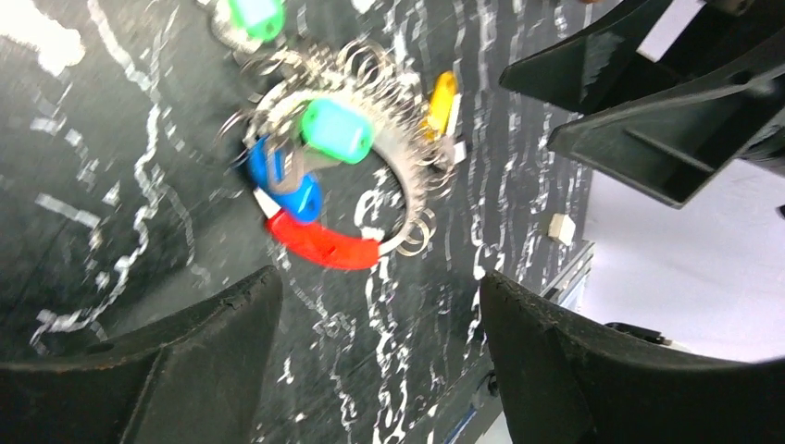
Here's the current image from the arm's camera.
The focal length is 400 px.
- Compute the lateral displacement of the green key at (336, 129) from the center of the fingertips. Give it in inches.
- left: 0.8 inches
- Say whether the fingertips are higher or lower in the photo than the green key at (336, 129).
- lower
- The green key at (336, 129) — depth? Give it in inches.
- approx. 7.2 inches
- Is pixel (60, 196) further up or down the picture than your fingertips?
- up
